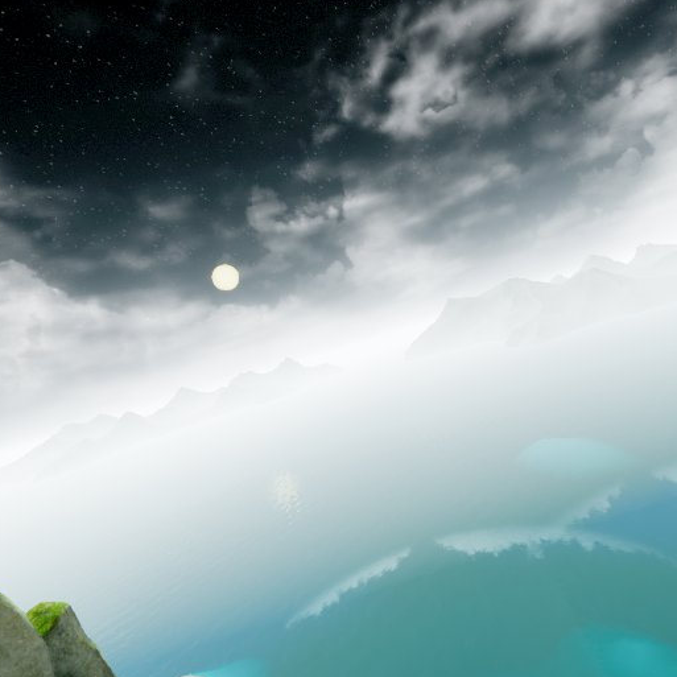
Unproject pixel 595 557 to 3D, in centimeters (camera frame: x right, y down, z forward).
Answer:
(4087, 3458, 6451)

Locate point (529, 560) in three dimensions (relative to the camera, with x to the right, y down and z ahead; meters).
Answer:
(33.04, 37.84, 70.75)

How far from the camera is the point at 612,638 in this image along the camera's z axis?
1727 inches

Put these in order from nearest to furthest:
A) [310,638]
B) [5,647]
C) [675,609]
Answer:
[5,647], [675,609], [310,638]

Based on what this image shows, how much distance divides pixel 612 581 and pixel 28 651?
7388 centimetres

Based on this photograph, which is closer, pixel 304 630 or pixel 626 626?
pixel 626 626

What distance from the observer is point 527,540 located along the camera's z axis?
7497cm

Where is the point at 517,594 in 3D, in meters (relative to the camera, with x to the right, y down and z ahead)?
(27.57, 38.78, 63.18)

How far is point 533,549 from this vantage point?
7216 cm

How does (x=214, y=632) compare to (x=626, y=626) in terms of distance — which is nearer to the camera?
(x=626, y=626)

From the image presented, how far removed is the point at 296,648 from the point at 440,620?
2220 centimetres

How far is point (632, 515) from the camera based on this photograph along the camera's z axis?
71457 millimetres

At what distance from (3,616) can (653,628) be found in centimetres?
6013

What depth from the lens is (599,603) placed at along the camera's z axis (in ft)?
192

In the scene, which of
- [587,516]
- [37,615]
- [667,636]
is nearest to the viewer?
[37,615]

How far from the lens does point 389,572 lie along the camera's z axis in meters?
78.2

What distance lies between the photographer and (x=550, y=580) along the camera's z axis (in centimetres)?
6578

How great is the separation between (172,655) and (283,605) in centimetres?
2031

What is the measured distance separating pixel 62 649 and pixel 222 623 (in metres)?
84.0

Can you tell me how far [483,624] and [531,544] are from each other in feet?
66.4

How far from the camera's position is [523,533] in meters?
77.3

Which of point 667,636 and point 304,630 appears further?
point 304,630

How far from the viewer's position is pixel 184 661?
76.8 meters
